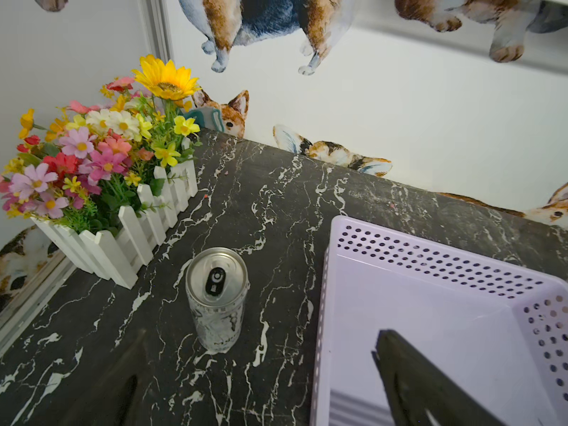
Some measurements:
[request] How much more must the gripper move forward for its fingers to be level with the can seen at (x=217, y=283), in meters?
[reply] 0.096
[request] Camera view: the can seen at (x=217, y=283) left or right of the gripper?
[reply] left
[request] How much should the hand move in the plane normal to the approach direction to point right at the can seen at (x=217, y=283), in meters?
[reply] 0.042 to the left; 0.060 down
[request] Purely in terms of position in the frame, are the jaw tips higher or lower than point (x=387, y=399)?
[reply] higher
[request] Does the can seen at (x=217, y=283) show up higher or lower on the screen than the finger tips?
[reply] higher
